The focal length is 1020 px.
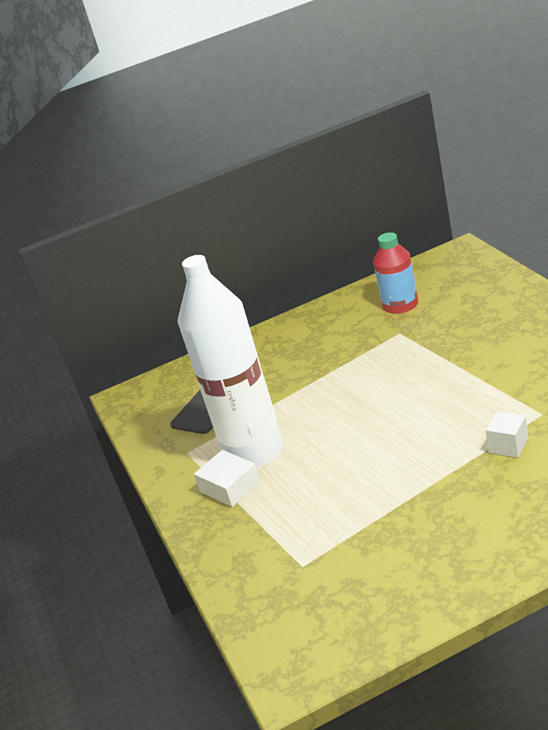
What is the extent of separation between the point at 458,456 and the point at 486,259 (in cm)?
51.8

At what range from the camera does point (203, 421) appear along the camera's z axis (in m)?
1.537

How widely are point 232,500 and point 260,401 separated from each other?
0.140m

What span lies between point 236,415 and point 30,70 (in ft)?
14.144

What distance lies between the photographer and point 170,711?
188.3 cm

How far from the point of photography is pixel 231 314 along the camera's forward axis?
1312 mm

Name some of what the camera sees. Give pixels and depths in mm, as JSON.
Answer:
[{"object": "bottle", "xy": [394, 276], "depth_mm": 1635}, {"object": "cube", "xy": [506, 434], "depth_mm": 1302}]

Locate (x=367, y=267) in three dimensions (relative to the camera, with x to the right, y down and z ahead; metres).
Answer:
(0.174, -0.181, 1.899)

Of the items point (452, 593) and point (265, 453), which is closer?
point (452, 593)

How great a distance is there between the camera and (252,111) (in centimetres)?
449.5

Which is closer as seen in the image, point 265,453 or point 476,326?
point 265,453

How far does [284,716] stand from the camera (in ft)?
3.520

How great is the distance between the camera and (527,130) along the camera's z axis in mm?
3637

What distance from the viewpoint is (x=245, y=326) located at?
1339 mm

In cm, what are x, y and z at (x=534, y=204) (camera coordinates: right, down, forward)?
(80.6, -49.6, 316.8)

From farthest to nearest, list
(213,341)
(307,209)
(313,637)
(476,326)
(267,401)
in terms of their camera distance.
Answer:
1. (307,209)
2. (476,326)
3. (267,401)
4. (213,341)
5. (313,637)

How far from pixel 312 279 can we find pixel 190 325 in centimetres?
58.9

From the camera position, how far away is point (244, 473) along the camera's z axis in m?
1.371
